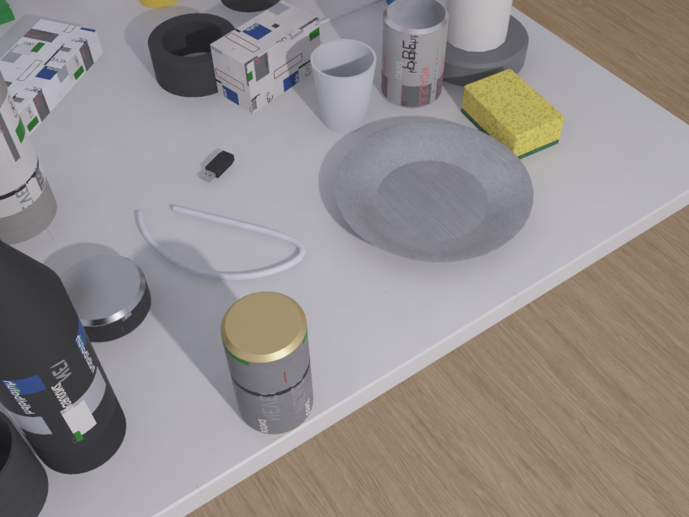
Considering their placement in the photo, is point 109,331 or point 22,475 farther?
point 109,331

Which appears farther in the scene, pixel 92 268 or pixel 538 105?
pixel 538 105

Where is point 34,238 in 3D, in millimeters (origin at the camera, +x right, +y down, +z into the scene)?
(-325, -21, 816)

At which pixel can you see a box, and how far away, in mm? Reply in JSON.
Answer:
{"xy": [47, 67], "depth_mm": 945}

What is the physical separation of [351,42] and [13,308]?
0.525m

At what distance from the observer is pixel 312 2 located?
1.091 metres

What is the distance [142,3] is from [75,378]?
692mm

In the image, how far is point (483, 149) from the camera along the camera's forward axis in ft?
2.853

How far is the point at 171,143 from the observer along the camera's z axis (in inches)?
35.75

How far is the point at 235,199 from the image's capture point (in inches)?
33.38

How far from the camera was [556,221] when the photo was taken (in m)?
0.821

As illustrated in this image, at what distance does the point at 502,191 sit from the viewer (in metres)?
0.836

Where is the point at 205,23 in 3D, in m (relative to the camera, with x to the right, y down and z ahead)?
(-0.175, -0.296, 0.984)

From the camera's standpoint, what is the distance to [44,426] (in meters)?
0.584

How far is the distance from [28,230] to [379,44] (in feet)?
1.643

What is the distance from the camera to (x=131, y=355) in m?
0.722

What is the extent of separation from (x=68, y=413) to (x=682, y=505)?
1.397 meters

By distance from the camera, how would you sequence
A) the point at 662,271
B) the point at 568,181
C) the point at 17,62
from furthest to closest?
the point at 662,271
the point at 17,62
the point at 568,181
